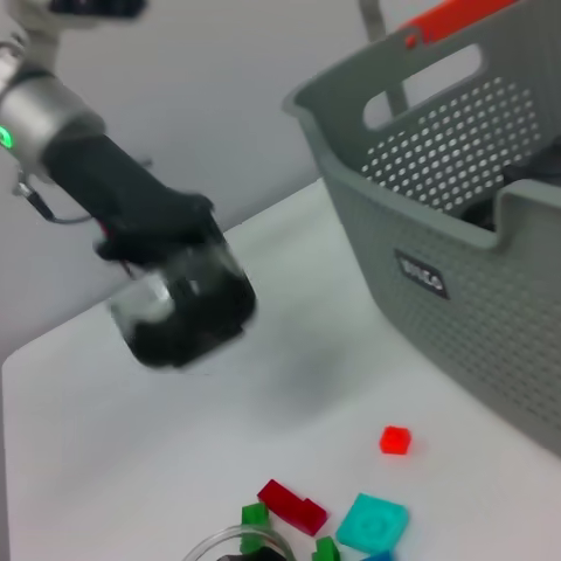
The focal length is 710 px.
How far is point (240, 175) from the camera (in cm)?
87.4
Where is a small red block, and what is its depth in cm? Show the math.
Location: (396, 437)
Opposite edges: (380, 440), (410, 440)
Apparent size = 410 - 380 = 30 px
Physical size: about 1.9 cm
Depth = focal length * physical size / apparent size = 710 * 1.9 / 30 = 45.0 cm
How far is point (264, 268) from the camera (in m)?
0.749
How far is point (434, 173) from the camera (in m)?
0.604
